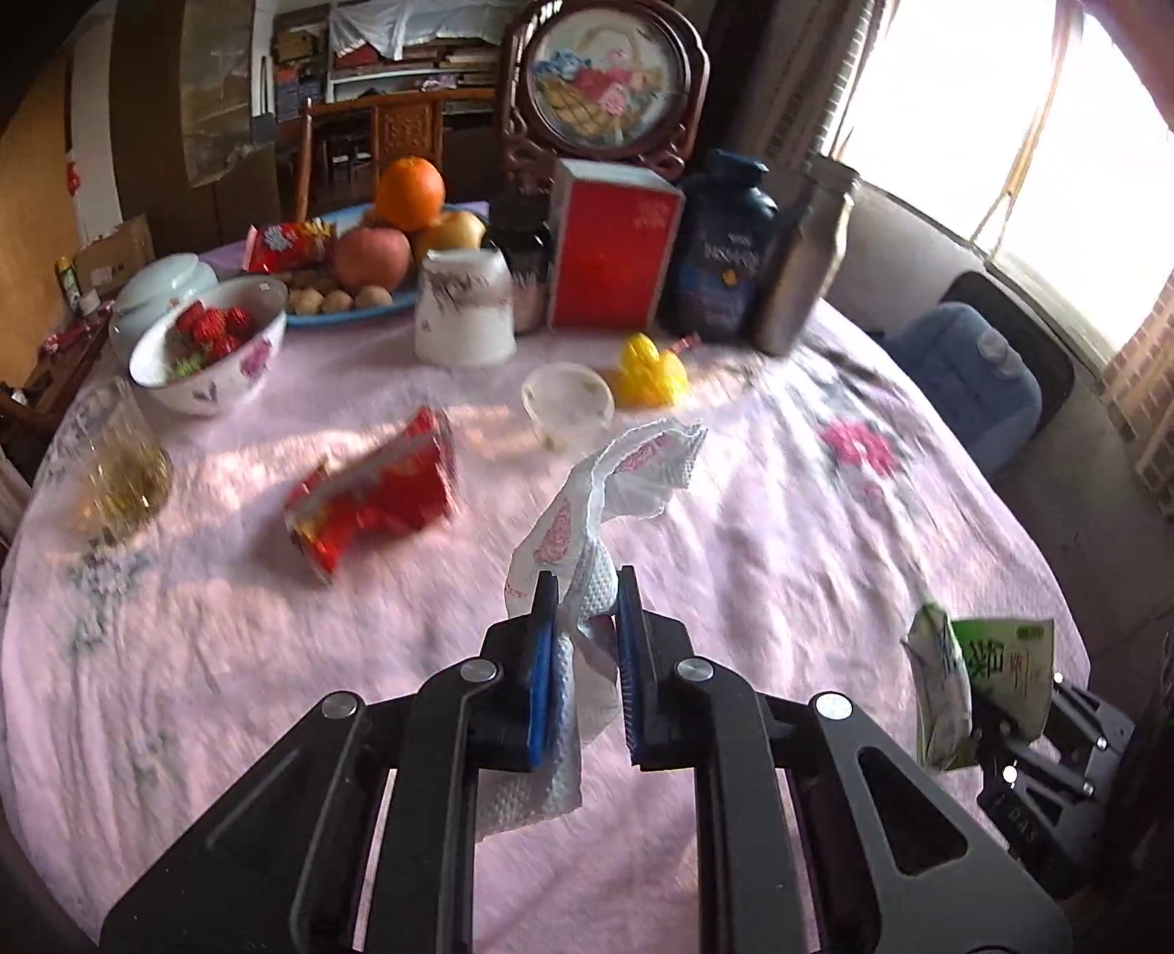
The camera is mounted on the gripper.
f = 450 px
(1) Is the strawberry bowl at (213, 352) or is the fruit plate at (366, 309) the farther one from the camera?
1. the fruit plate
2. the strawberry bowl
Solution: 1.
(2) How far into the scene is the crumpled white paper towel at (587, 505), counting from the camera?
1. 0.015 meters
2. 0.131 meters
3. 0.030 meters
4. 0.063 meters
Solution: 2.
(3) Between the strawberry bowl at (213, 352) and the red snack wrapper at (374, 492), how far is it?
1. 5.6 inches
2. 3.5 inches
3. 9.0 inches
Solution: 3.
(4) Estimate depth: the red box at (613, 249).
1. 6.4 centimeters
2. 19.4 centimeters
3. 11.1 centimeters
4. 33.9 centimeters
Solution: 4.
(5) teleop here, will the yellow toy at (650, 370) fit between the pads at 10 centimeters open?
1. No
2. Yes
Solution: 2.
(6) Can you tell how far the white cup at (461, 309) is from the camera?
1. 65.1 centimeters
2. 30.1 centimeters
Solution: 2.
